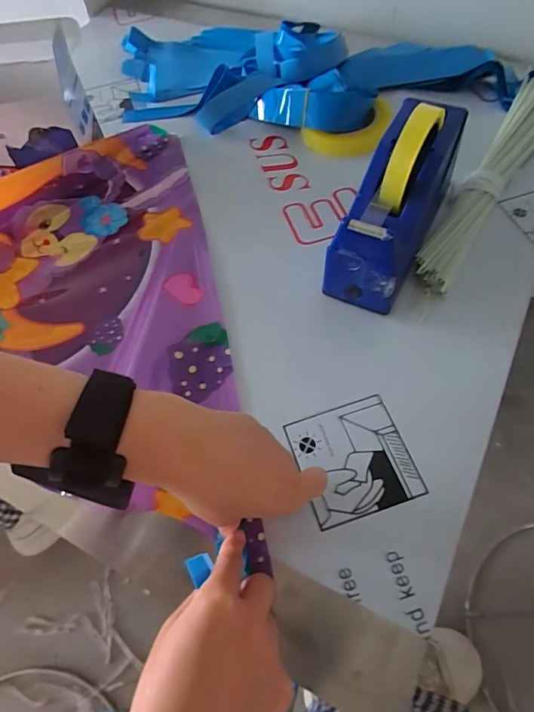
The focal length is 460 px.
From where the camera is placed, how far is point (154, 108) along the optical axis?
25.73 inches

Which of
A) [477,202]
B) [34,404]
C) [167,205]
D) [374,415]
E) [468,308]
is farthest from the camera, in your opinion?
[167,205]

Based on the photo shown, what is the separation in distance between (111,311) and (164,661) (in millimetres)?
331

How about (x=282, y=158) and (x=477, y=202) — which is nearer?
(x=477, y=202)

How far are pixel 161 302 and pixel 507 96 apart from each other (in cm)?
54.0

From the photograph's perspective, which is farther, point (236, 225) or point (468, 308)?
point (236, 225)

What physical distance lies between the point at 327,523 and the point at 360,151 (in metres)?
0.44

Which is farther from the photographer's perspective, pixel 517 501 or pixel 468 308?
pixel 517 501

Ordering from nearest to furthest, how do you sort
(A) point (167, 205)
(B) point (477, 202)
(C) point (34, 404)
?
(C) point (34, 404) → (B) point (477, 202) → (A) point (167, 205)

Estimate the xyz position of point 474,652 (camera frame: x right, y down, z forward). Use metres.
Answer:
(0.312, 0.447, 0.686)

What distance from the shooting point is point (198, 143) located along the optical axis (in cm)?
61.1

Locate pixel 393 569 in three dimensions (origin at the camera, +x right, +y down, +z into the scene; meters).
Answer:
(0.093, 0.157, 0.336)

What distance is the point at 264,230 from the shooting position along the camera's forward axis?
52.5 cm

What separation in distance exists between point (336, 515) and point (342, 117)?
495 mm

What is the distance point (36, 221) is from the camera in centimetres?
55.3

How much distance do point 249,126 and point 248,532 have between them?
1.715 feet

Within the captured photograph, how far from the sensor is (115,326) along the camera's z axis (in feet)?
1.55

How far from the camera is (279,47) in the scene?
0.63 metres

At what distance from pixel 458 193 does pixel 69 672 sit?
0.89m

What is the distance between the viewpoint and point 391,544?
0.34 metres

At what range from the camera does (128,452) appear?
23.2 centimetres

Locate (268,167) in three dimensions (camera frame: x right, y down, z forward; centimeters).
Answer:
(0.2, -23.9, 57.7)

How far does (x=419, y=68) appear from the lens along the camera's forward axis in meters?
0.62
